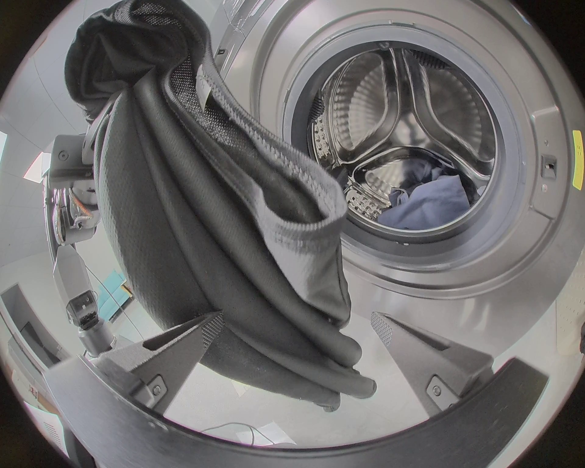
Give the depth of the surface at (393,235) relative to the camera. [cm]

27.9 centimetres

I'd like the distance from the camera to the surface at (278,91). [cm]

18.1 centimetres

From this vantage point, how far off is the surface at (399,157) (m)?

0.357 metres

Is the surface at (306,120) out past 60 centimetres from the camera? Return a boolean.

false

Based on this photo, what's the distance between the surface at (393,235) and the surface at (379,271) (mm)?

76 millimetres

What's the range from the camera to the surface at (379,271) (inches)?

11.4 inches

